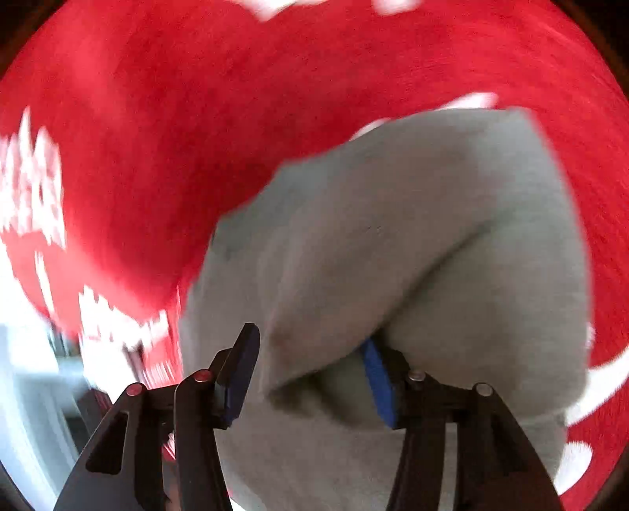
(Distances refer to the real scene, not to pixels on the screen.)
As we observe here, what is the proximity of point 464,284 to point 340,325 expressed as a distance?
62 millimetres

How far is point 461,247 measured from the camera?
9.6cm

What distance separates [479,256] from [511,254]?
17mm

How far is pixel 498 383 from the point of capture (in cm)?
7.3

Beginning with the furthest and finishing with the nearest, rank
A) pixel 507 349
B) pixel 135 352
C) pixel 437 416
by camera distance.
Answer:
pixel 135 352, pixel 507 349, pixel 437 416

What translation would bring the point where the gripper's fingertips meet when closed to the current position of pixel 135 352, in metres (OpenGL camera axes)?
(-0.637, -0.275, -0.537)

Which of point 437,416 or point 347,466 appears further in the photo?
point 347,466

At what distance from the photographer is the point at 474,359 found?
83mm

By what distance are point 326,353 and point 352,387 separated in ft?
0.076

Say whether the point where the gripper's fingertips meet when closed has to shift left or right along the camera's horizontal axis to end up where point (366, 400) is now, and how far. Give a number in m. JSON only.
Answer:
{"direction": "right", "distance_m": 0.026}

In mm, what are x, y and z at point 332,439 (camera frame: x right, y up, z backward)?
(12, -94, -107)

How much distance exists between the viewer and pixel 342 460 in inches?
3.96

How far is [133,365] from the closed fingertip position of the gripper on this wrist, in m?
0.884

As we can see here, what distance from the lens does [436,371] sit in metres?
0.090

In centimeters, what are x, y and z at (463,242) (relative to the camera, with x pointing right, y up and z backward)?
(7.1, 1.1, -9.6)

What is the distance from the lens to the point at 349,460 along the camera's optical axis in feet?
0.323

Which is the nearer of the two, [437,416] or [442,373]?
[437,416]

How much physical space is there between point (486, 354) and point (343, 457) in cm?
9.1

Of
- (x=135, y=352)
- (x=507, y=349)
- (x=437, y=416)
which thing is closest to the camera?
(x=437, y=416)

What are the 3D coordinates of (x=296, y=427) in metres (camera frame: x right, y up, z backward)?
(-0.009, -0.095, -0.120)

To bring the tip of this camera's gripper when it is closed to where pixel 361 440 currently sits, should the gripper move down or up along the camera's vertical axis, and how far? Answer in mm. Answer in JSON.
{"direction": "down", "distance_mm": 53}

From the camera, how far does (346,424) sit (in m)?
0.106

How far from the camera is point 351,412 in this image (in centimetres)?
10.7

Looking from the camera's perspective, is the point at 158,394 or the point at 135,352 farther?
the point at 135,352

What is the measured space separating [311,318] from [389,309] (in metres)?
0.039

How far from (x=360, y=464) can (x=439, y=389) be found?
0.071 m

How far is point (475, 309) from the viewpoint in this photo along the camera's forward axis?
88 mm
